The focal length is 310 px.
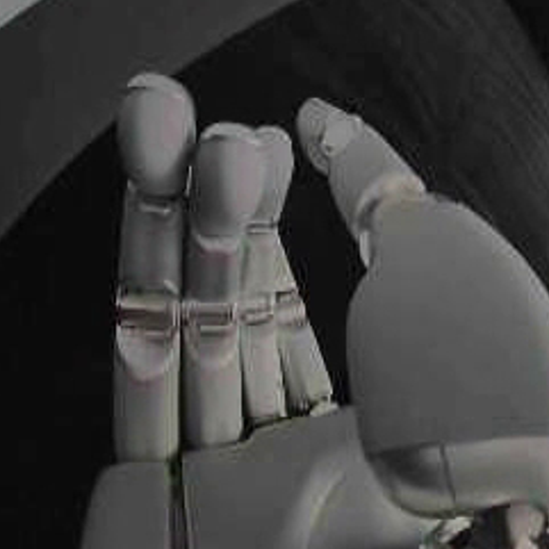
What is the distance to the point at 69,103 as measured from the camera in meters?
0.186

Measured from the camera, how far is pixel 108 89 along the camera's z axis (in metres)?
0.214

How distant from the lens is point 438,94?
104.3 cm

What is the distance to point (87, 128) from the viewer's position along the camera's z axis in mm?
226

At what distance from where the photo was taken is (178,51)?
0.255 metres

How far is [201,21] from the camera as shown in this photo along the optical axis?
0.808 ft

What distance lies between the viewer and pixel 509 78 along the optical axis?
1.336 meters

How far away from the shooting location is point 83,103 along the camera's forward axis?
0.200m
